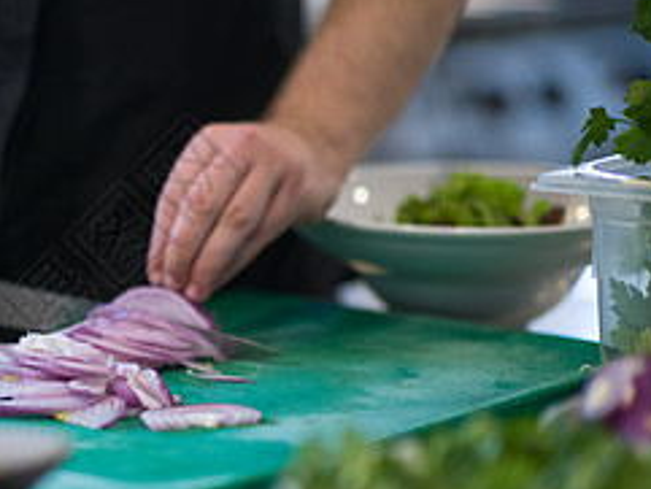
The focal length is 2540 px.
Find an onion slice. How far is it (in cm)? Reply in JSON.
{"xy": [201, 417], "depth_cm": 125.5}
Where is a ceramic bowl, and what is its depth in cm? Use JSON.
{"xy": [455, 252], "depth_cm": 151.6}
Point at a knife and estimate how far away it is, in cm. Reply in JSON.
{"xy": [12, 306], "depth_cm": 145.4}
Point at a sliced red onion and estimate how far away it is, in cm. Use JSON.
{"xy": [103, 366], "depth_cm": 129.9}
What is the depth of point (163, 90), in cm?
160.0
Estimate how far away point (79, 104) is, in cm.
158.2
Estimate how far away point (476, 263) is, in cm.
151.9
